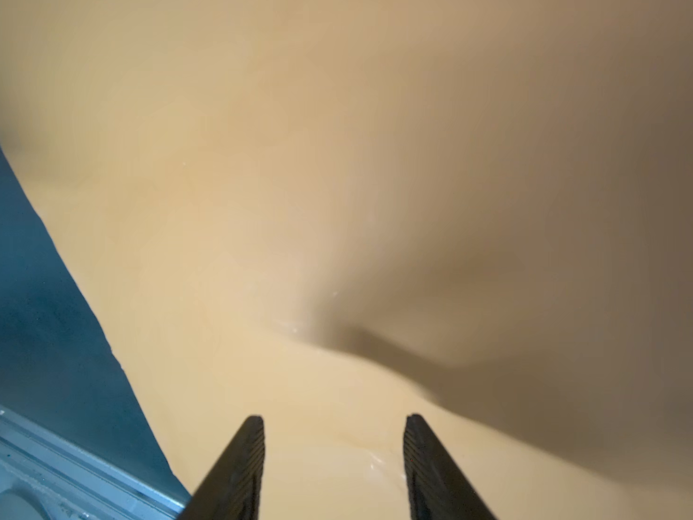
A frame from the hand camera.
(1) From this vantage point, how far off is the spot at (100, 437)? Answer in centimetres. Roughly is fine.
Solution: 21
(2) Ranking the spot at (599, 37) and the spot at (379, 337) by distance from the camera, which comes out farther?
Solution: spot at (379, 337)
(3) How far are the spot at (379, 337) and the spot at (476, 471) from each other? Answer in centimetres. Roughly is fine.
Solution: 6
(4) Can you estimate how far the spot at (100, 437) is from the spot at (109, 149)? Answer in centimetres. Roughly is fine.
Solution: 19
